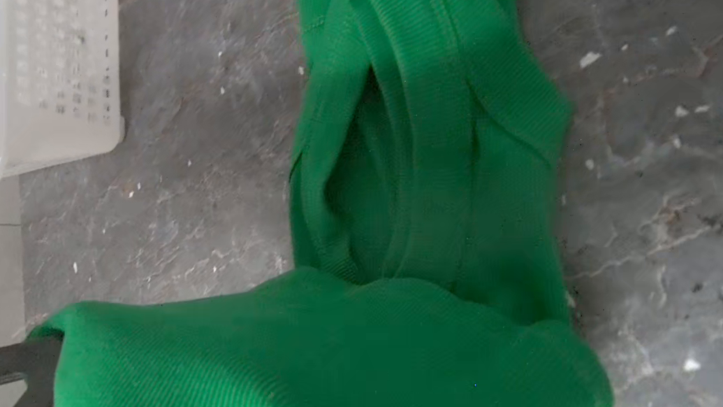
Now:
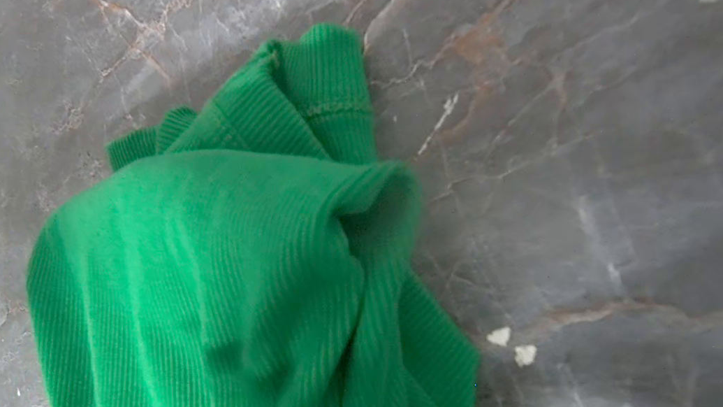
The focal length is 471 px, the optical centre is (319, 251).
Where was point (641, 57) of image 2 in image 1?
out of view
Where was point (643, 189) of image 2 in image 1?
out of view
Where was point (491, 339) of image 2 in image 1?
out of view
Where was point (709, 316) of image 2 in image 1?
out of view
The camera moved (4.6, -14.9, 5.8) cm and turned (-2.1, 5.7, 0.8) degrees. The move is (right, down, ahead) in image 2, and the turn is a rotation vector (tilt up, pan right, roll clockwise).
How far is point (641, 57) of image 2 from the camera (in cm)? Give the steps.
In image 1: out of view, so can't triangulate
Depth by eye ≈ 10.5 cm
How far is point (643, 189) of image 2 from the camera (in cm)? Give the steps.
In image 1: out of view, so can't triangulate
Depth by eye ≈ 10.6 cm
